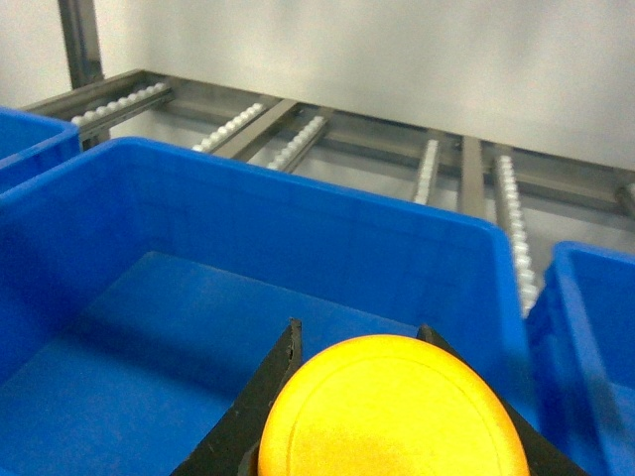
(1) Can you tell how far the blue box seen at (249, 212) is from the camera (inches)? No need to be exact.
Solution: About 17 inches
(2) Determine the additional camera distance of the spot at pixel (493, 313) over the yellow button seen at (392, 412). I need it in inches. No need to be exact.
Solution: About 10 inches
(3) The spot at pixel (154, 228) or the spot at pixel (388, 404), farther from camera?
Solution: The spot at pixel (154, 228)
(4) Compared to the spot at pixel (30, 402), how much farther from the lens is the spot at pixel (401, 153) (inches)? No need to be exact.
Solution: About 24 inches
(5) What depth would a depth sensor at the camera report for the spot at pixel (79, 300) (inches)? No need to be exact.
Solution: About 17 inches
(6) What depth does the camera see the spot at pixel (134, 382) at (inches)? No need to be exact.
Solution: About 16 inches
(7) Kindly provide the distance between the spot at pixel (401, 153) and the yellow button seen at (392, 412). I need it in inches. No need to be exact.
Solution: About 38 inches
